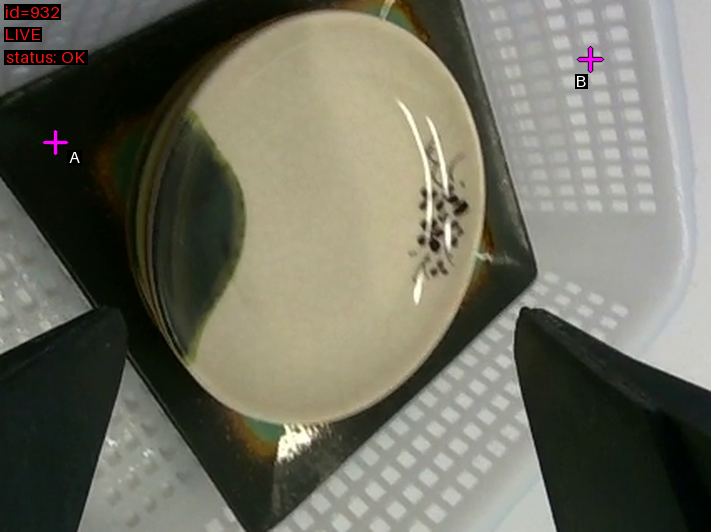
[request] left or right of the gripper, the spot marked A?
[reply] Left
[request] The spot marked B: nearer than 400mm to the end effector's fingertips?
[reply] Yes
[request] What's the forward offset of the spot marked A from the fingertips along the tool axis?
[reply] About 75mm
